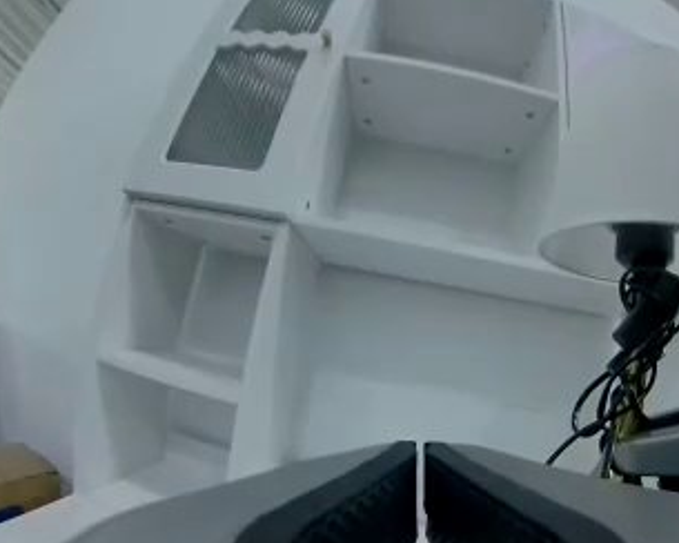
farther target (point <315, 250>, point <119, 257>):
point <315, 250>
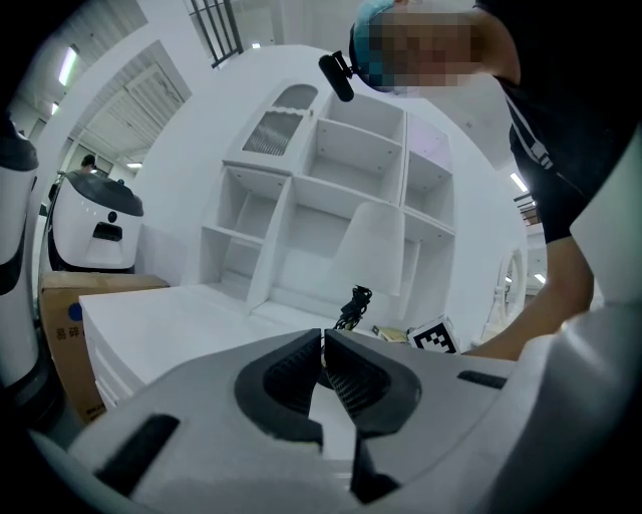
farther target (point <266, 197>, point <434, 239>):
point <266, 197>
